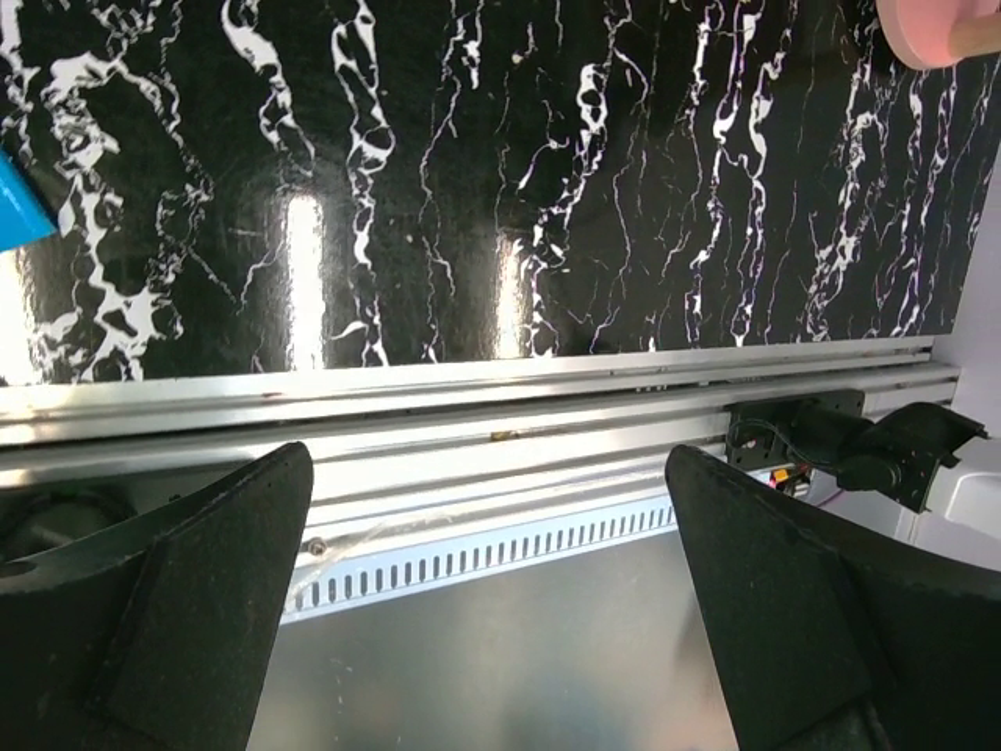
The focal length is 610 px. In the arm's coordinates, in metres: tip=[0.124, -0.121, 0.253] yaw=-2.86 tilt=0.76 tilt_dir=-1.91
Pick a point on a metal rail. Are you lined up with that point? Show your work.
Metal rail: at (516, 407)
Spot straight below the gripper: (295, 313)
Error right in the image ≈ 0.155 m
Error up in the image ≈ -0.081 m
Image right, in the arm's axes = (cos(yaw), sin(yaw)) = (cos(-2.86), sin(-2.86)) = (-0.961, -0.278)
Image up, in the arm's axes = (-sin(yaw), cos(yaw)) = (0.278, -0.961)
Move = error right × image right + error up × image up = 0.155 × (-0.961, -0.278) + (-0.081) × (0.278, -0.961) = (-0.171, 0.035) m
New position = tip + move = (0.124, -0.121) + (-0.171, 0.035) = (-0.047, -0.086) m
Length of the move = √((-0.171)² + 0.035²) = 0.175 m
Lined up (within 0.02 m)? 0.175 ≥ 0.02, so no
